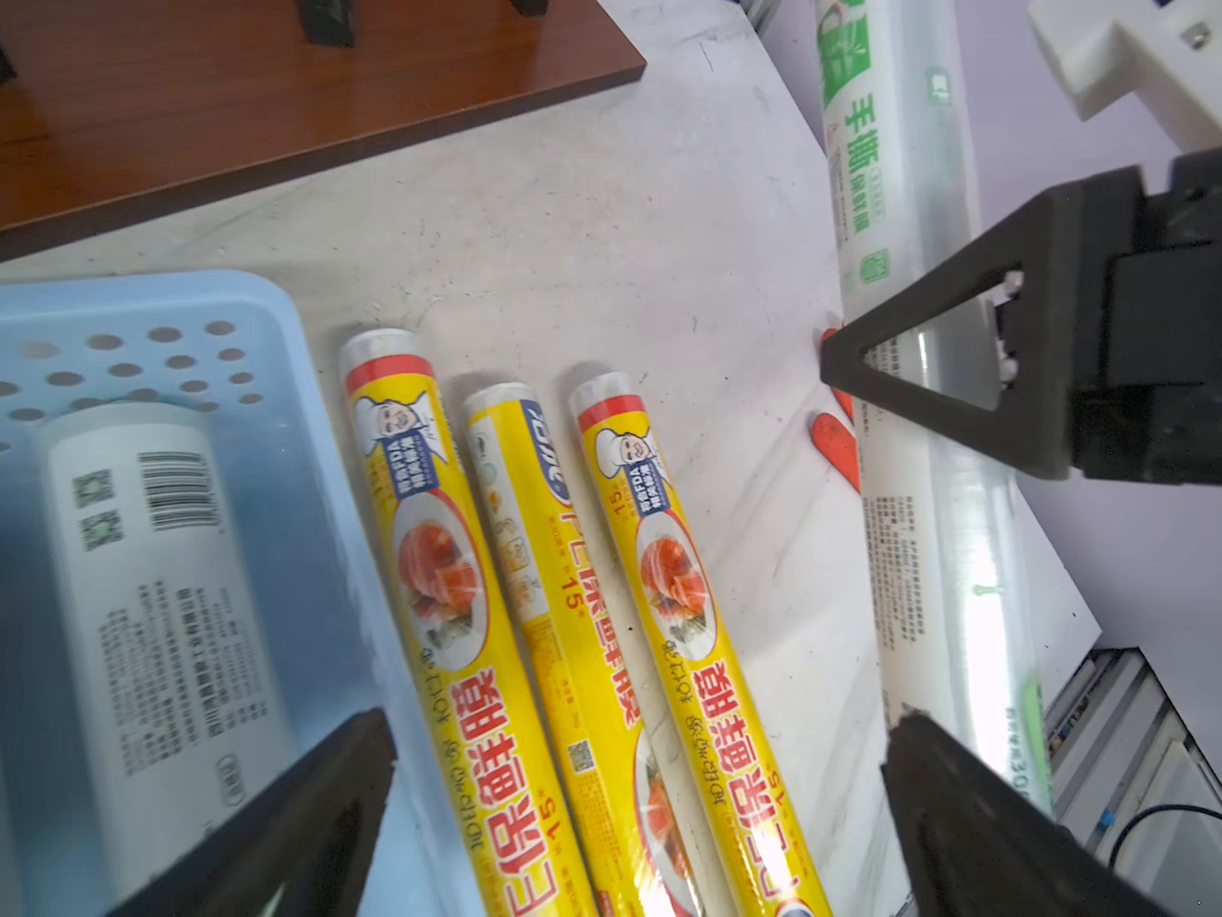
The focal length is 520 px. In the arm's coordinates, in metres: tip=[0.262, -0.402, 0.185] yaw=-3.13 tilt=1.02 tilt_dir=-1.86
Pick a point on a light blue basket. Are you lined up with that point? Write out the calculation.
Light blue basket: at (177, 326)
Where the gripper would land if it went straight down: (505, 742)
Error right in the picture ≈ -0.129 m
Error up in the picture ≈ 0.114 m
Picture right, in the arm's axes = (cos(yaw), sin(yaw)) = (cos(-3.13), sin(-3.13)) = (-1.000, -0.012)
Picture up, in the arm's axes = (-sin(yaw), cos(yaw)) = (0.012, -1.000)
Move = error right × picture right + error up × picture up = -0.129 × (-1.000, -0.012) + 0.114 × (0.012, -1.000) = (0.130, -0.112) m
Goal = tip + move = (0.262, -0.402) + (0.130, -0.112) = (0.392, -0.514) m
Distance to move = √(0.130² + (-0.112)²) = 0.172 m
Lined up (within 0.02 m)? 0.172 ≥ 0.02, so no
